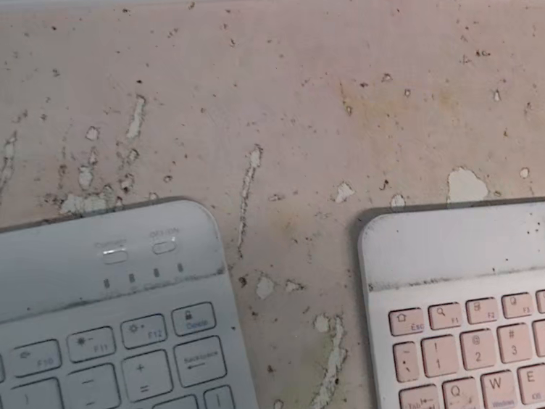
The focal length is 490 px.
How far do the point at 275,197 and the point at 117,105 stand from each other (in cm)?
6.5

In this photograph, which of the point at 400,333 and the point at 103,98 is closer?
the point at 400,333

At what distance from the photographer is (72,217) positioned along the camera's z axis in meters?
0.200

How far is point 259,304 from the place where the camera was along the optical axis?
0.622 ft

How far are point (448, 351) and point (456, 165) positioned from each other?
0.074 metres

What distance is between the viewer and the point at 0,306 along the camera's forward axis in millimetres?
192

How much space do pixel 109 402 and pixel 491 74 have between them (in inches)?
7.67

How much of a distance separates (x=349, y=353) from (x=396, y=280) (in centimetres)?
3.3

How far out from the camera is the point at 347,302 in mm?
189

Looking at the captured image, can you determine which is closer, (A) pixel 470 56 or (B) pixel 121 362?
(B) pixel 121 362

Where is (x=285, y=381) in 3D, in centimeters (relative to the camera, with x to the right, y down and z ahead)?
(0.6, 6.2, 18.3)

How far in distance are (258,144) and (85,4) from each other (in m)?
0.078

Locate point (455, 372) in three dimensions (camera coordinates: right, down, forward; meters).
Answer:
(0.073, 0.063, 0.180)

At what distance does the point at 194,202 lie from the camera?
194mm

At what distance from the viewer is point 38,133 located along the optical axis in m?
0.205

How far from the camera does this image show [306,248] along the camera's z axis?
7.63 inches

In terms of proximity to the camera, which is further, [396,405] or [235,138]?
[235,138]

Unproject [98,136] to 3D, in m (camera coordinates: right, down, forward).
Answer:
(-0.059, -0.022, 0.205)

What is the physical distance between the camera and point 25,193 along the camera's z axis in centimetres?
20.1

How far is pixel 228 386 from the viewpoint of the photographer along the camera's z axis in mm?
183

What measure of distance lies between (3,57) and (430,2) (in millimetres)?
165
